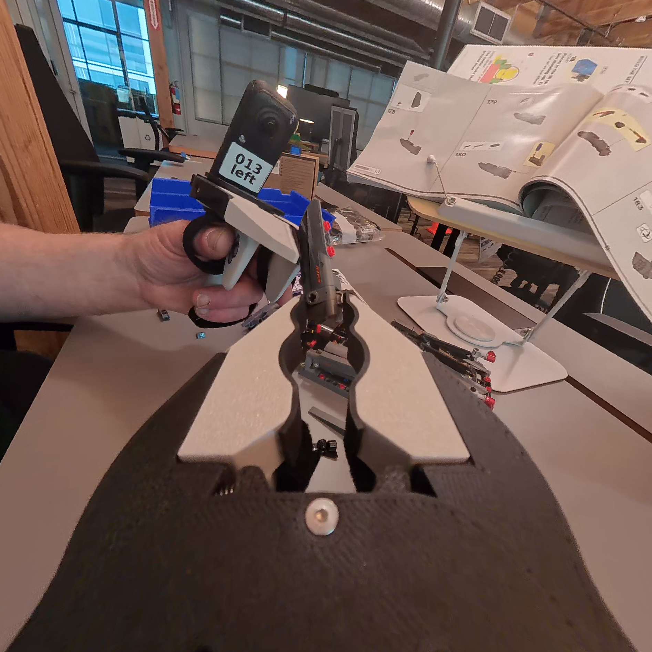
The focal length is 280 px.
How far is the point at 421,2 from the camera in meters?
3.713

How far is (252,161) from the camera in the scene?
24.6cm

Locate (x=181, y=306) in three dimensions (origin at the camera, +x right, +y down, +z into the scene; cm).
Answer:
(-13.6, -1.8, 26.1)

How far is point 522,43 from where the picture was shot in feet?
14.617

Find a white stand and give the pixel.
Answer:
(496,351)

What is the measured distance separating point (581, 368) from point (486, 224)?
0.272 m

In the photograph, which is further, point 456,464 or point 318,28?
point 318,28

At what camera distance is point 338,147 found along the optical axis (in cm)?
165.8

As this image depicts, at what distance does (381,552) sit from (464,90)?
1.817ft

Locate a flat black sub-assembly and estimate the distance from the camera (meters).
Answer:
[453, 355], 0.292 meters

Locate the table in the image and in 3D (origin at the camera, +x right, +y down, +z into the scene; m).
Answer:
(101, 369), at (-0.218, 0.042, 0.270)

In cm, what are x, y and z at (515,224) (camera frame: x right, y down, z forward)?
(21.3, -11.4, 31.4)

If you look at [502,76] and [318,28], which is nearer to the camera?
[502,76]

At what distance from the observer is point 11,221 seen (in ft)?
1.615

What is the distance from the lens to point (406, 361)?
90 millimetres

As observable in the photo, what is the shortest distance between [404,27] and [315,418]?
6.624 meters

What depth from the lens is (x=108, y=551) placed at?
4.8 cm

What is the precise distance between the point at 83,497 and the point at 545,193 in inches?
19.17

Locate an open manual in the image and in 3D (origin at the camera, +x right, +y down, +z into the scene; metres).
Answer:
(496, 135), at (0.223, -0.249, 0.362)

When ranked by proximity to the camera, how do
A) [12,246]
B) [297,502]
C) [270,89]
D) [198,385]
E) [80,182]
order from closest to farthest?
1. [297,502]
2. [198,385]
3. [270,89]
4. [12,246]
5. [80,182]

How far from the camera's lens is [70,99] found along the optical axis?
407.0 cm
